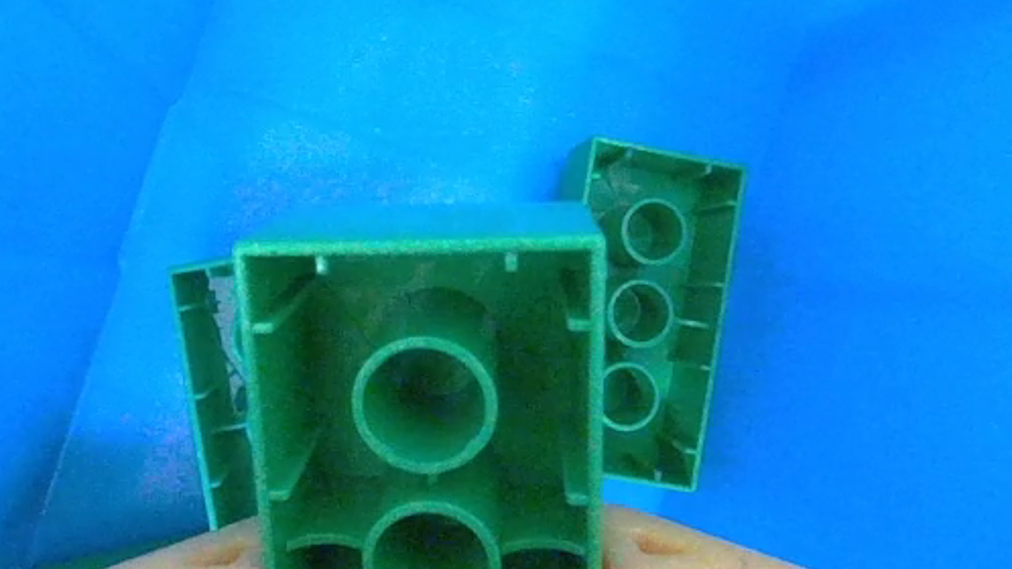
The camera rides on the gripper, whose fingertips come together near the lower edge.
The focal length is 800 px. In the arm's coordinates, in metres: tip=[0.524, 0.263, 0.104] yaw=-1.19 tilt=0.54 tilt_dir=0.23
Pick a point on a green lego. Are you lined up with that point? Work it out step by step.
Green lego: pixel (206, 287)
Going straight down, the gripper lands at: (440, 549)
Offset right in the image ≈ -0.039 m
Offset up in the image ≈ 0.035 m
Image right, in the arm's axes = (cos(yaw), sin(yaw)) = (cos(-1.19), sin(-1.19)) = (0.372, -0.928)
Image up, in the arm's axes = (-sin(yaw), cos(yaw)) = (0.928, 0.372)
Move = offset right * image right + offset up * image up = -0.039 * (0.372, -0.928) + 0.035 * (0.928, 0.372) = (0.018, 0.049) m
New position = tip + move = (0.524, 0.263) + (0.018, 0.049) = (0.542, 0.312) m
Length of the move = sqrt(0.018^2 + 0.049^2) = 0.052 m
Lined up (within 0.02 m)? 0.052 >= 0.02, so no
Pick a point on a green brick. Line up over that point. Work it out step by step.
Green brick: pixel (425, 340)
Going straight down, the gripper lands at: (440, 549)
Offset right in the image ≈ -0.004 m
Offset up in the image ≈ 0.026 m
Image right, in the arm's axes = (cos(yaw), sin(yaw)) = (cos(-1.19), sin(-1.19)) = (0.372, -0.928)
Image up, in the arm's axes = (-sin(yaw), cos(yaw)) = (0.928, 0.372)
Move = offset right * image right + offset up * image up = -0.004 * (0.372, -0.928) + 0.026 * (0.928, 0.372) = (0.023, 0.013) m
New position = tip + move = (0.524, 0.263) + (0.023, 0.013) = (0.547, 0.276) m
Length of the move = sqrt(0.023^2 + 0.013^2) = 0.026 m
Lined up already (within 0.02 m)? 0.026 >= 0.02, so no
